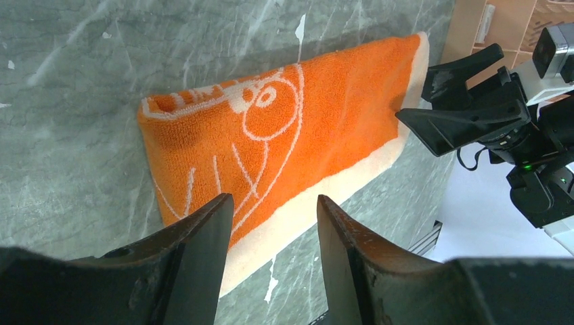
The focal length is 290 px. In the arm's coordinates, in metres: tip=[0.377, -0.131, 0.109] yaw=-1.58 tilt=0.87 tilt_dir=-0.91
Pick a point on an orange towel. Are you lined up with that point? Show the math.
Orange towel: at (285, 135)
Spot straight below the gripper: (204, 158)
Gap right in the picture ≈ 0.081 m
Gap up in the picture ≈ -0.001 m
Picture right, in the arm's axes = (cos(yaw), sin(yaw)) = (cos(-1.58), sin(-1.58)) = (-0.009, -1.000)
Picture up, in the arm's axes = (-sin(yaw), cos(yaw)) = (1.000, -0.009)
Move = gap right × picture right + gap up × picture up = 0.081 × (-0.009, -1.000) + (-0.001) × (1.000, -0.009) = (-0.002, -0.081) m
New position = tip + move = (0.377, -0.131) + (-0.002, -0.081) = (0.375, -0.212) m
Distance to move = √((-0.002)² + (-0.081)²) = 0.081 m
Lined up (within 0.02 m)? 0.081 ≥ 0.02, so no
